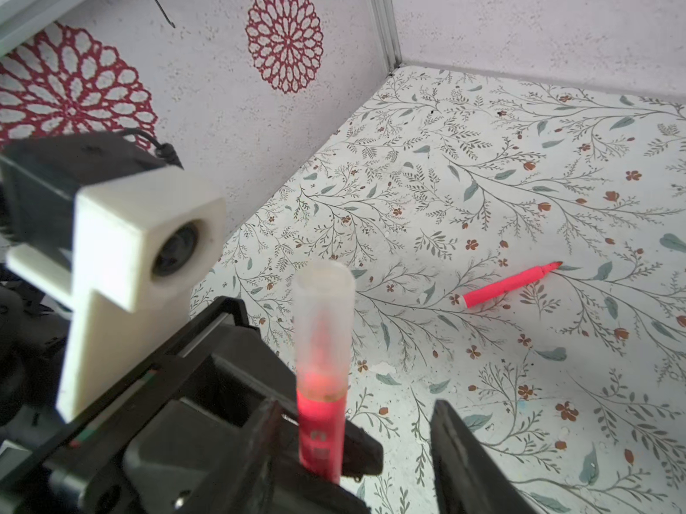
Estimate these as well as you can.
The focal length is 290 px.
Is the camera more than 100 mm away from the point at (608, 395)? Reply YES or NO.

YES

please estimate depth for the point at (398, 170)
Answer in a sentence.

It's about 513 mm away.

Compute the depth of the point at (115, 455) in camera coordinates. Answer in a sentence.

The point at (115, 455) sits about 93 mm away.

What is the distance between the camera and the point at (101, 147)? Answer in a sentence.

The camera is 86 mm from the point at (101, 147).

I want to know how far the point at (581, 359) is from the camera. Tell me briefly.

Around 285 mm.

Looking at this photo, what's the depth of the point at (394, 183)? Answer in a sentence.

The depth is 501 mm.

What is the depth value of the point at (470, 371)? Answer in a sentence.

That's 318 mm.

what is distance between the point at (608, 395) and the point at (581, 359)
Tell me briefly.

approx 33 mm

